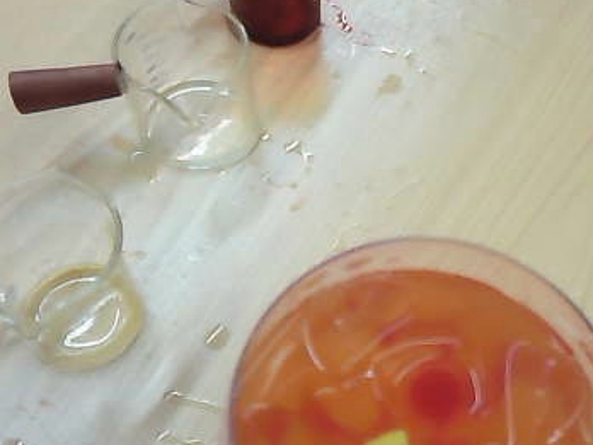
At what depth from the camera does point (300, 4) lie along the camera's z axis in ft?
1.383

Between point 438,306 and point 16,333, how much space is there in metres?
0.256

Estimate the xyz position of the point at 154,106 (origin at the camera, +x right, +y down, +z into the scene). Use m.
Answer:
(-0.072, -0.059, 0.419)

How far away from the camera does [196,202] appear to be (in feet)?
1.271

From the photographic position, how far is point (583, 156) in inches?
15.55

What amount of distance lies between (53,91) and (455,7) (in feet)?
0.750

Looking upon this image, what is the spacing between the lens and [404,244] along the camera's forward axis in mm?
369

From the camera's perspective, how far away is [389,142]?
0.404 metres

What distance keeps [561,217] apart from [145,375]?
0.690 feet

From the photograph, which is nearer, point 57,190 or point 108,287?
point 108,287

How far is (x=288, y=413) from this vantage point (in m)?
0.136

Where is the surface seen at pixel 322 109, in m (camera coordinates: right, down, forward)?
(0.014, -0.060, 0.417)

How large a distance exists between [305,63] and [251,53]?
3.0 cm

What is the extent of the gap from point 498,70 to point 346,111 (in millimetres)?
91

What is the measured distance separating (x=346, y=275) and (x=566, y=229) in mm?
259

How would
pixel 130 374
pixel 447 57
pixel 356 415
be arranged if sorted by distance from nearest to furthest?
pixel 356 415 < pixel 130 374 < pixel 447 57

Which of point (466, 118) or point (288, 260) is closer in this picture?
point (288, 260)

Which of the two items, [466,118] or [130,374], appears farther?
[466,118]

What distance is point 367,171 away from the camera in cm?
39.4

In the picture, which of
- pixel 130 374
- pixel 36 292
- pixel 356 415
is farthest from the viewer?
pixel 36 292

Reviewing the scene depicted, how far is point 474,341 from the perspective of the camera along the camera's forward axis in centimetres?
14.2

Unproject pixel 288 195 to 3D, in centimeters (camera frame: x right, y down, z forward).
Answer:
(-0.4, -1.3, 38.8)

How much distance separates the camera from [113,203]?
388 mm
